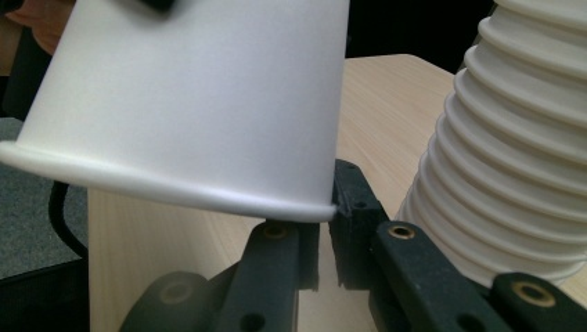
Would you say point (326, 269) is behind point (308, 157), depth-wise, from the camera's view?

yes

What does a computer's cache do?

A cache keeps frequently used data close at hand so it can be accessed faster.

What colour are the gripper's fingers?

The gripper's fingers are black.

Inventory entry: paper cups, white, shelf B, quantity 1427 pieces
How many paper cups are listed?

The entry lists 1427 pieces.

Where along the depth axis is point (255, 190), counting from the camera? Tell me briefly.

It's about 7.0cm away.

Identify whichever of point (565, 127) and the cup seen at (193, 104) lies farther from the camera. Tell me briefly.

Point (565, 127) lies farther out.

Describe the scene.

A gripper with dark fingers is at the rim of an upside-down white cup above a light wood-look table. On the right is a tall, ridged white stack that looks like nested cups. Part of a hand shows at the top left.

